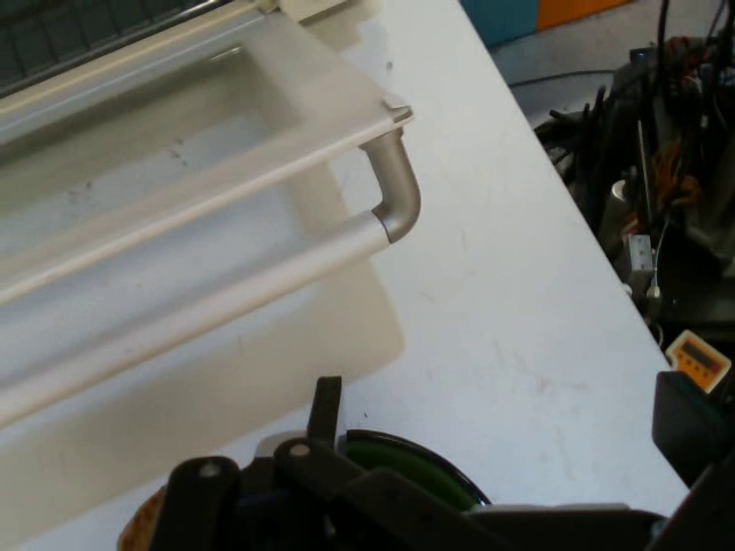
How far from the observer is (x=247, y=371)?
0.405 metres

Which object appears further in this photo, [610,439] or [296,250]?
[610,439]

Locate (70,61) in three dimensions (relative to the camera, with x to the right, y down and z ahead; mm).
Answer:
(-196, -141, 463)

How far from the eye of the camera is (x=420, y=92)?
0.485 meters

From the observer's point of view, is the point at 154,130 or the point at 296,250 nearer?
the point at 296,250

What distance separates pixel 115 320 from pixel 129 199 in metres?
0.088

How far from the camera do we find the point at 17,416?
0.312 m

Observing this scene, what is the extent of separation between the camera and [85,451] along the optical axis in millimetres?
395

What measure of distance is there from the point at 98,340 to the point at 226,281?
0.062 meters

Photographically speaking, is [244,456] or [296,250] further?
[244,456]

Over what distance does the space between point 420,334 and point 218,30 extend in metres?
0.244

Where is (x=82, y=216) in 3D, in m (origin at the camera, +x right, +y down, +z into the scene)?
(-0.191, -0.039, 0.468)

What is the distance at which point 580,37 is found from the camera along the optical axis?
145.0 cm

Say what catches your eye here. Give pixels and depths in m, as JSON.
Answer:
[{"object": "bread", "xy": [138, 526], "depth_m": 0.283}, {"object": "green bowl", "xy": [419, 464], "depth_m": 0.316}]

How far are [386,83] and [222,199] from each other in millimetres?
251

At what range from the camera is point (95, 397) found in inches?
16.11

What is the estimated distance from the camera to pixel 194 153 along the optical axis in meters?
0.481

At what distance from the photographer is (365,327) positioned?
40.8 cm
